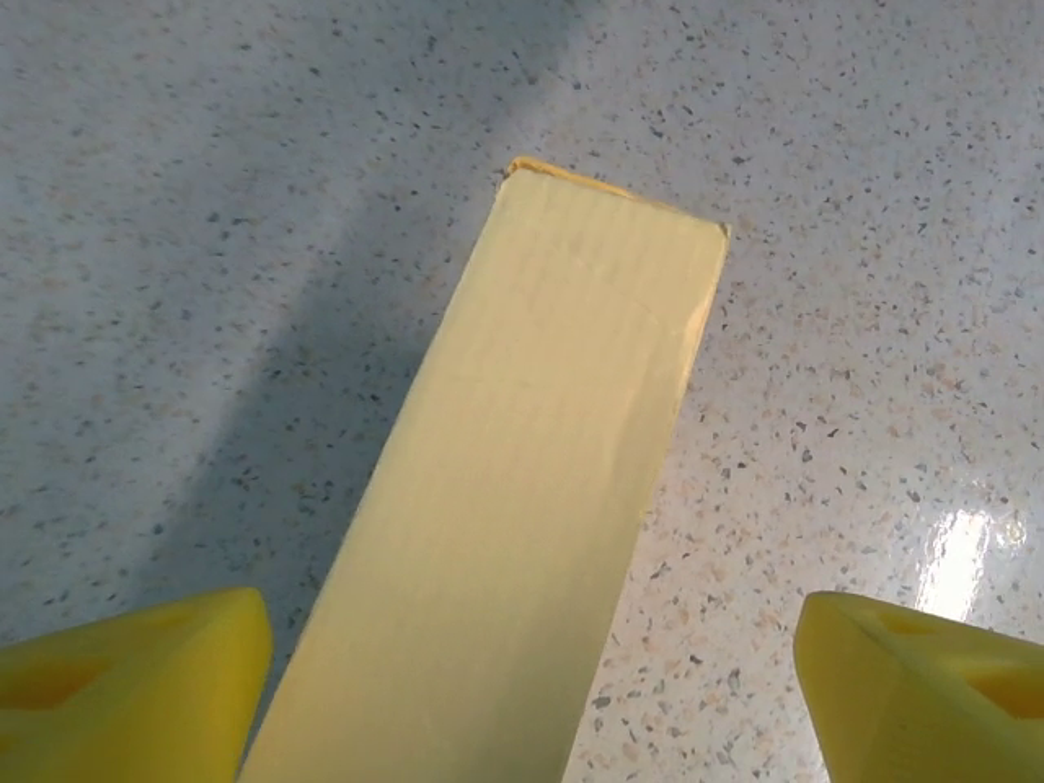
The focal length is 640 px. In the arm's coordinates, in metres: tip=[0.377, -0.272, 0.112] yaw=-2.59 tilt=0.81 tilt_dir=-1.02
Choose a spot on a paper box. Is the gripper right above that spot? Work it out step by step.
Paper box: pixel (522, 491)
Spot straight below the gripper: (530, 623)
Error right in the image: about -0.002 m
Error up in the image: about 0.019 m
Image right, in the arm's axes = (cos(yaw), sin(yaw)) = (cos(-2.59), sin(-2.59)) = (-0.852, -0.524)
Image up, in the arm's axes = (-sin(yaw), cos(yaw)) = (0.524, -0.852)
Move = error right * image right + error up * image up = -0.002 * (-0.852, -0.524) + 0.019 * (0.524, -0.852) = (0.012, -0.015) m
Target = tip + move = (0.377, -0.272) + (0.012, -0.015) = (0.389, -0.287) m
Distance to move = sqrt(0.012^2 + (-0.015)^2) = 0.019 m
Lined up (within 0.02 m)? 0.019 < 0.02, so yes
